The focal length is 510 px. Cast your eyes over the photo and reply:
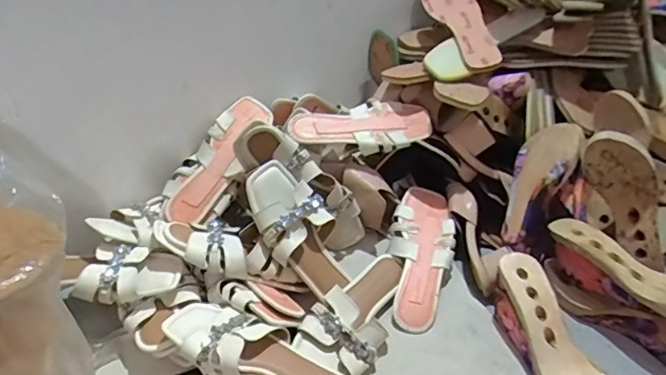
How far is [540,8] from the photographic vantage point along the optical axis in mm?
838

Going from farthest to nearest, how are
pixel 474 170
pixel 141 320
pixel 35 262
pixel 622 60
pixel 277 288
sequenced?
pixel 622 60 > pixel 474 170 > pixel 277 288 > pixel 141 320 > pixel 35 262

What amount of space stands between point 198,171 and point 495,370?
494mm

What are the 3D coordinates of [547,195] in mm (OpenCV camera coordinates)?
(317, 11, 753)

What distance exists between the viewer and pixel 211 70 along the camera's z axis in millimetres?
788

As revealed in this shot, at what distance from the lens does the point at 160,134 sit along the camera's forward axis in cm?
77.1

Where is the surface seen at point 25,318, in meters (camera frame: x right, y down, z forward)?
(-0.236, 0.100, 0.391)

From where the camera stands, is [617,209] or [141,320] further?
[617,209]

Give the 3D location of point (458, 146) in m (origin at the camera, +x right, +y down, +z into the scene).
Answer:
(0.194, -0.064, 0.790)

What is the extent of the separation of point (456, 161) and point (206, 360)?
1.519 feet

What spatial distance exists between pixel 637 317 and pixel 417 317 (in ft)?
0.91

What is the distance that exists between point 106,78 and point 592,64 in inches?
32.65

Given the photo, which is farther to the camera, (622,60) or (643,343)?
(622,60)

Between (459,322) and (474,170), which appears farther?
(474,170)

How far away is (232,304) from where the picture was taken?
2.133 ft

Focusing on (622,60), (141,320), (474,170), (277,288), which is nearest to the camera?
(141,320)

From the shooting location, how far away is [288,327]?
639mm

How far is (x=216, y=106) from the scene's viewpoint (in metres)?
0.80

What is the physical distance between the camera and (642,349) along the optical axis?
66.7 cm

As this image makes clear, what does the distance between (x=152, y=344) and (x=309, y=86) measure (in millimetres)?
538

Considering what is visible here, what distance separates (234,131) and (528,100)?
488 millimetres

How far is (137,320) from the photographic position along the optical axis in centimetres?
63.7

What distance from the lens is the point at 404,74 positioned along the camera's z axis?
0.81 metres
